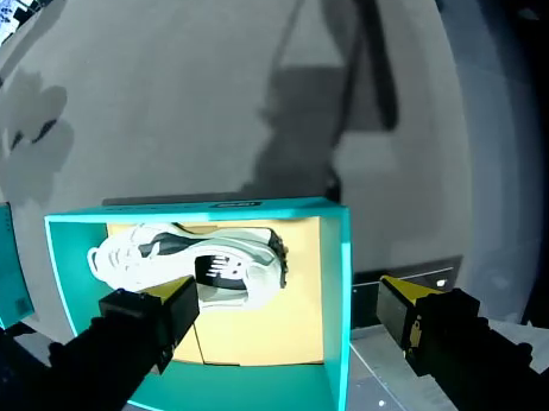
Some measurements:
* **distance to the point at (258, 164) minus distance to the point at (393, 383) (centimeters):** 16.6
* **d(the point at (412, 112), the point at (393, 383)) (centimeters):** 37.5
* **depth reading for the point at (378, 194) (centimeters):** 34.8
* **distance from camera to the point at (127, 77) (centimeters):** 34.2
